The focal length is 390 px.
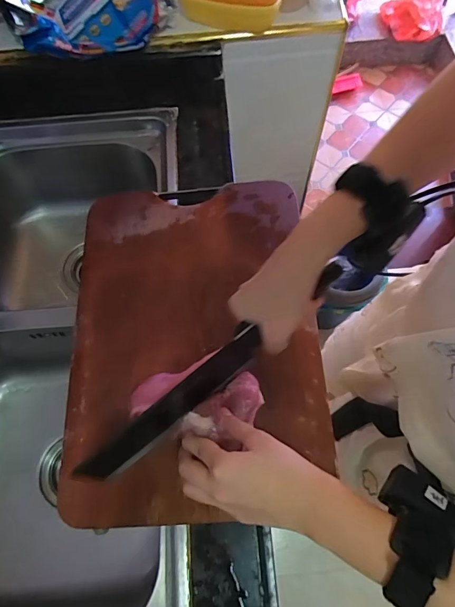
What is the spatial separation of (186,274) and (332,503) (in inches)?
11.44

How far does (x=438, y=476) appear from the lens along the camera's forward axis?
314 millimetres

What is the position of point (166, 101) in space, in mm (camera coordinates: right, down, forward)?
(-102, -336, 647)

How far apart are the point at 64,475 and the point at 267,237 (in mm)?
352

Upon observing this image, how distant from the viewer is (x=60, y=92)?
24.24 inches

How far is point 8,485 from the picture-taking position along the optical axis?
0.59 m

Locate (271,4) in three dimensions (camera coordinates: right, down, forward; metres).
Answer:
(0.063, -0.430, 0.560)

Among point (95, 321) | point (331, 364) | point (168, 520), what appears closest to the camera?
point (168, 520)

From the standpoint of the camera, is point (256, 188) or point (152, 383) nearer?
point (152, 383)

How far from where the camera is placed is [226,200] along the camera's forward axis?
51.2 centimetres

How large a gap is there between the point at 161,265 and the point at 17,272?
0.38 meters

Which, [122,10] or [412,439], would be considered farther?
[122,10]

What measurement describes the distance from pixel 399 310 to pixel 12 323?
1.578 ft

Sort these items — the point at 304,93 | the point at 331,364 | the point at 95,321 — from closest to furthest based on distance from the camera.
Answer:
the point at 95,321
the point at 331,364
the point at 304,93

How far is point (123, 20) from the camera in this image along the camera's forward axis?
575mm

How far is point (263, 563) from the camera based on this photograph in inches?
14.81

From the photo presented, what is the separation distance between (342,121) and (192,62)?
4.322 ft

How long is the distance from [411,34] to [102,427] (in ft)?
6.86

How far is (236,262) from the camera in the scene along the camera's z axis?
1.562 feet

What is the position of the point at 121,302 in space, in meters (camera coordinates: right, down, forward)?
(-0.126, -0.001, 0.464)

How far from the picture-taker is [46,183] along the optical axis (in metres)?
0.70

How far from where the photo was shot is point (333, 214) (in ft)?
0.96

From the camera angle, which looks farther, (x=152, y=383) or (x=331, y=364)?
(x=331, y=364)
